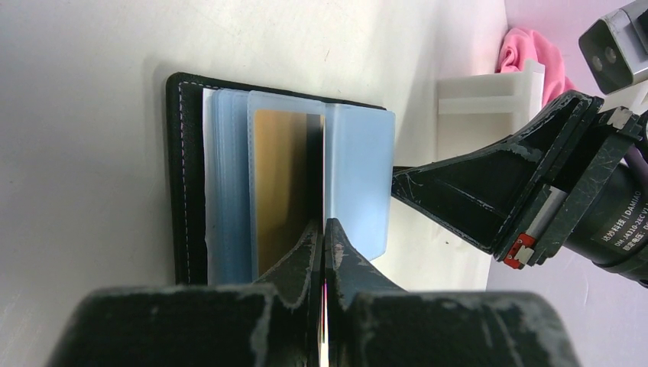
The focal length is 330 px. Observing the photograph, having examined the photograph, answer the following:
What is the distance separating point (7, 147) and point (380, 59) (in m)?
0.198

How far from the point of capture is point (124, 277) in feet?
0.342

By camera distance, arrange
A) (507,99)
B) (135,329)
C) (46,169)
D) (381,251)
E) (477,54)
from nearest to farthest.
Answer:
(135,329) < (46,169) < (381,251) < (507,99) < (477,54)

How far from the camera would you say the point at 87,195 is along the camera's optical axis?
0.308 ft

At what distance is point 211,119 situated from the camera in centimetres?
11.7

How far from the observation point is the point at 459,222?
8.14 inches

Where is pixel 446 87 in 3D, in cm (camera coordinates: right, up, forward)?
(11.1, 9.1, 31.0)

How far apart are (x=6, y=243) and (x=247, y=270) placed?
0.072 m

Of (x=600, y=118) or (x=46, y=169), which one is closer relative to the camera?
(x=46, y=169)

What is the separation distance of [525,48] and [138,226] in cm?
58.7

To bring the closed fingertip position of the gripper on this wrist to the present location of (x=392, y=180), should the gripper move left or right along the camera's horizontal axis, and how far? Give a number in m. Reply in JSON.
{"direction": "right", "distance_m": 0.045}

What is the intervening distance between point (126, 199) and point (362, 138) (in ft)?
0.420

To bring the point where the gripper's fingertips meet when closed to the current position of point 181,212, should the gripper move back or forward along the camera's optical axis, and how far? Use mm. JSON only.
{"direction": "back", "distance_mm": 35}

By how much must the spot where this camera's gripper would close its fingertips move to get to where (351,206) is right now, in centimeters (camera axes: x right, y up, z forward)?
(1.5, 0.6, 4.2)

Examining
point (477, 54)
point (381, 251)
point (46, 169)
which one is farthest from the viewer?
point (477, 54)

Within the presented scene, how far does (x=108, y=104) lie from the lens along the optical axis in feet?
0.316

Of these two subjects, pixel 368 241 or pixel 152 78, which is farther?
pixel 368 241

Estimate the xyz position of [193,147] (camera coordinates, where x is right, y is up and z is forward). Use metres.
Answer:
(-0.047, 0.013, 0.114)

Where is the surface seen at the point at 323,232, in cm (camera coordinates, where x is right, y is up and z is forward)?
(-0.2, -1.8, 12.6)

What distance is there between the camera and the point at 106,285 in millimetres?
100

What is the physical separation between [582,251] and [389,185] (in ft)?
0.380

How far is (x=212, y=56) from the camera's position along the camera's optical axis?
12.2cm

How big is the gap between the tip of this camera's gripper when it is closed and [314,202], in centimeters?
1.2

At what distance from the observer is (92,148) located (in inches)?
3.70

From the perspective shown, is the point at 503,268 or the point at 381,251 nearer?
the point at 381,251

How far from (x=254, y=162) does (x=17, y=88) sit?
6.7cm

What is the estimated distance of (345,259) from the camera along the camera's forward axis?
9.5 centimetres
